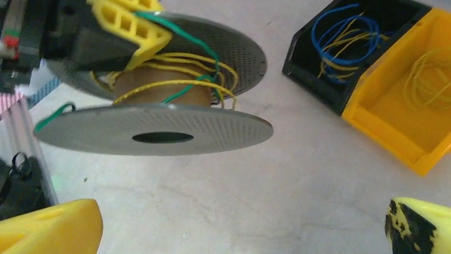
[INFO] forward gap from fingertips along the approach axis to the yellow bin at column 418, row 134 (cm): 25.9
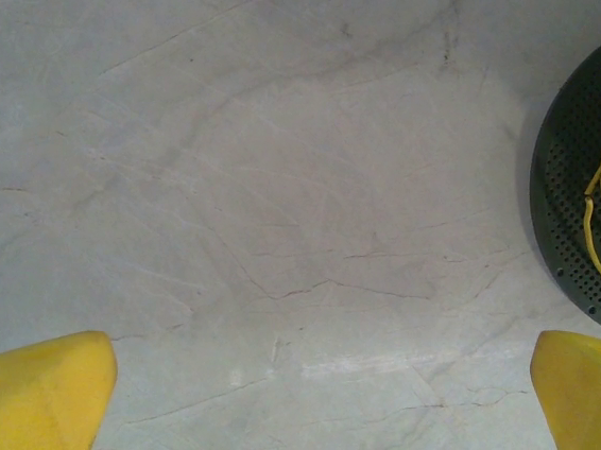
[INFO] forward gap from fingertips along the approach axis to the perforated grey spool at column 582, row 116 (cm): 15.8
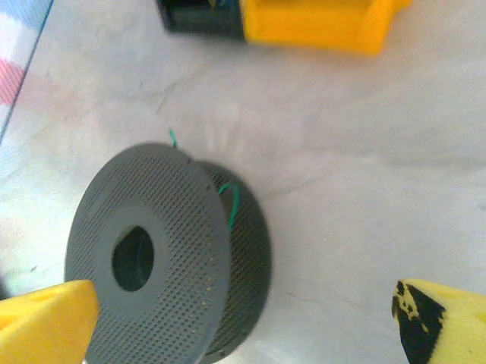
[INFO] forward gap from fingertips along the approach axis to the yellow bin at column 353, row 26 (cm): 17.1
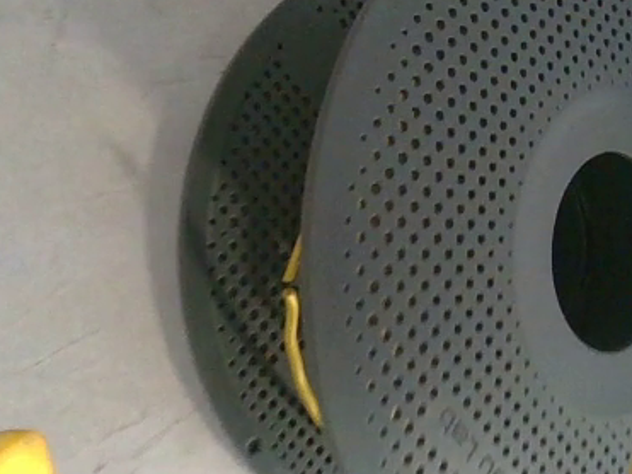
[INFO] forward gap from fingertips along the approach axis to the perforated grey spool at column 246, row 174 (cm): 10.5
